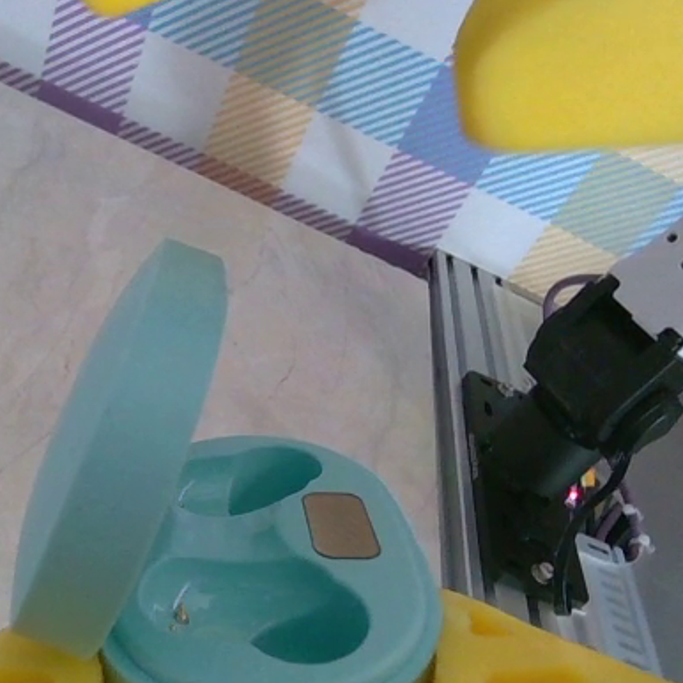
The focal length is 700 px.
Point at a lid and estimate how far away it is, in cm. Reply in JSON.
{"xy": [115, 457], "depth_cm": 5.8}
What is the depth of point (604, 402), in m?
0.39
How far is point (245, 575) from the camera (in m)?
0.08
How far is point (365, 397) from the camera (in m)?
0.49
